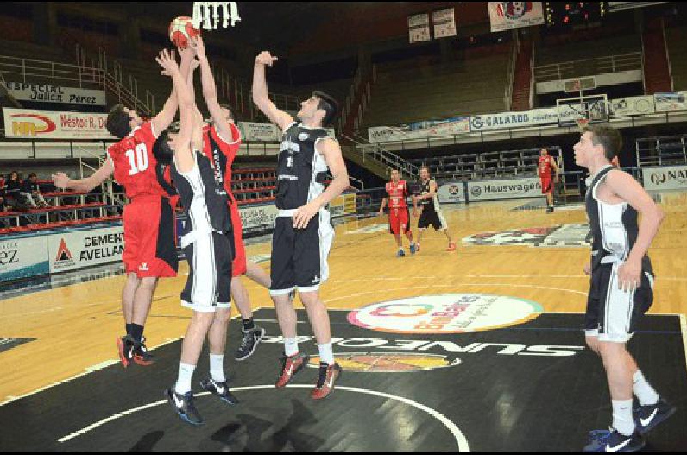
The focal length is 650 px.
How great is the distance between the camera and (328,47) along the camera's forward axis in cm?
3907

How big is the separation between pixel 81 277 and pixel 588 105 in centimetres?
2159

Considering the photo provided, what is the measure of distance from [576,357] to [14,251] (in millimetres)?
10604

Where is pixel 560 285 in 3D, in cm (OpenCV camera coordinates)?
(294, 78, 881)

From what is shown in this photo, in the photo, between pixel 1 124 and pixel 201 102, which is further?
pixel 201 102

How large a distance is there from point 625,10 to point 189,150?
1282 inches

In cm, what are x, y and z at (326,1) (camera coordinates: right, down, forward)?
(-80, -1074, 3085)

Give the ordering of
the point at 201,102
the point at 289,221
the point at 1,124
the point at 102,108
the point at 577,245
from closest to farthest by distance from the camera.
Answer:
1. the point at 289,221
2. the point at 577,245
3. the point at 1,124
4. the point at 102,108
5. the point at 201,102

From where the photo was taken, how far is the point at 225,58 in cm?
3526

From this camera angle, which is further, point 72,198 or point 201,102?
point 201,102

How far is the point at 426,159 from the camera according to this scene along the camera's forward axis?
31.6 m

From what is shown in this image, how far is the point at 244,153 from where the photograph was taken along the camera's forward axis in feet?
80.1

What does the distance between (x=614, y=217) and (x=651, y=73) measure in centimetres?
3048

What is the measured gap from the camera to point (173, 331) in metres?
7.24

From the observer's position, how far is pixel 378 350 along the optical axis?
589 cm

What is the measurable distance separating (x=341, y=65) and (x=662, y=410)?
3722 cm

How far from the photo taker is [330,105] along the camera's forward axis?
15.7 feet

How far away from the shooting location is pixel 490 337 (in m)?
6.12

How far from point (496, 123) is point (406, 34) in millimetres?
11134

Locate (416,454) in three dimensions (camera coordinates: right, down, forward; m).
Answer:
(0.40, 1.24, 3.55)

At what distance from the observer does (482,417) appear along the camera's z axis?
406cm

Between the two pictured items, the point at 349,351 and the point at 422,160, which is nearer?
the point at 349,351

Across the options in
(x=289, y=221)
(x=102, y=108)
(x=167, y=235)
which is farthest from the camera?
(x=102, y=108)
